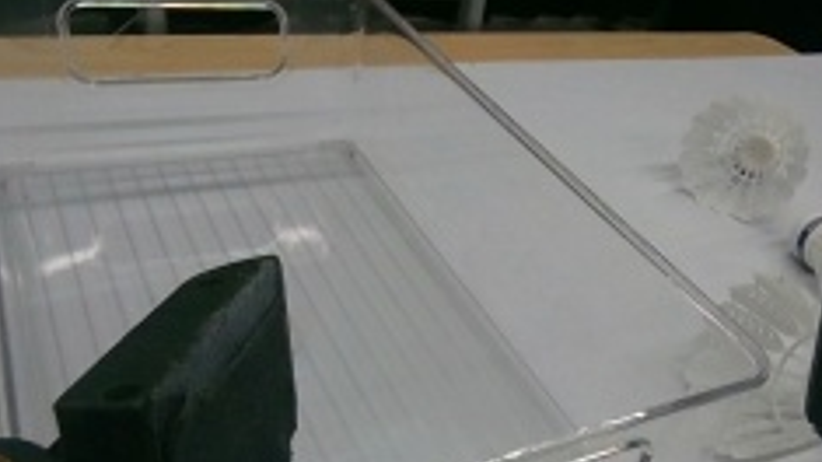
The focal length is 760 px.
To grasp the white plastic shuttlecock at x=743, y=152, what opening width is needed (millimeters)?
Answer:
63 millimeters
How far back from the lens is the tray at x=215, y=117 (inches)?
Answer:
15 inches
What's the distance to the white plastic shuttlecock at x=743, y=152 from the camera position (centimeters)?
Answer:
40 centimeters
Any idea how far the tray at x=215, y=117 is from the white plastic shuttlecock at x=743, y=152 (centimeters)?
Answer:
27 centimeters
